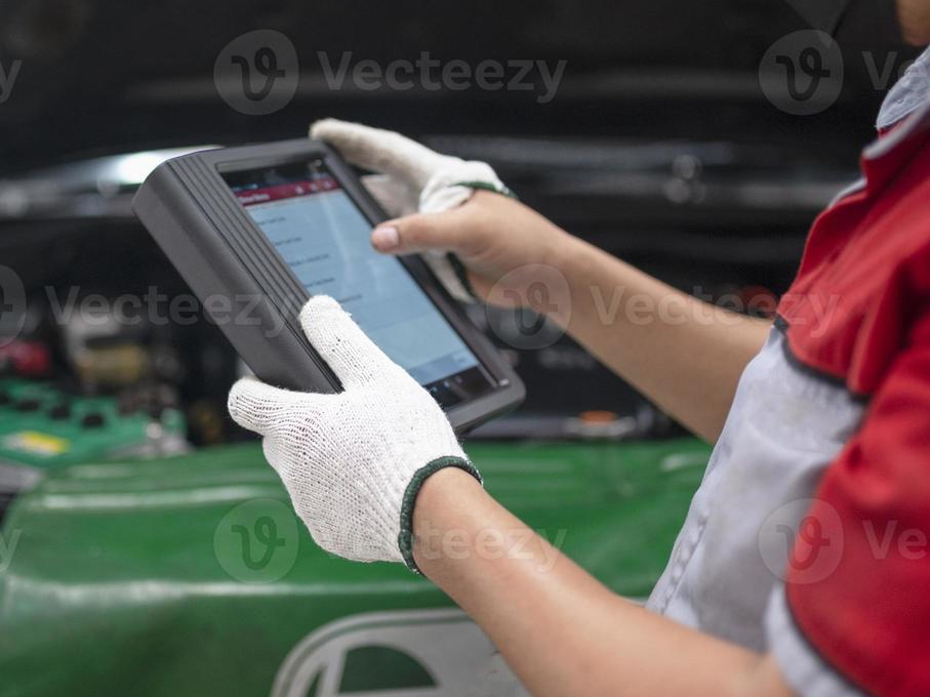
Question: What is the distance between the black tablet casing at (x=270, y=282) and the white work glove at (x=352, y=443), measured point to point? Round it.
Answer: 12 cm

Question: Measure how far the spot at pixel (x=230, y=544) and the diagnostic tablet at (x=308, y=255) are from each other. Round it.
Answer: 20 cm

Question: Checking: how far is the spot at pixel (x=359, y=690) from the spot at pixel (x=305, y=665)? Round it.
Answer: 4 cm

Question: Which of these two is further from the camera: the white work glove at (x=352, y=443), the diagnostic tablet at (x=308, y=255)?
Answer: the diagnostic tablet

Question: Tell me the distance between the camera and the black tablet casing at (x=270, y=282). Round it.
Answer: 72 cm

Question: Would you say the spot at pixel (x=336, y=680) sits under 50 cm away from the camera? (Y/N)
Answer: N

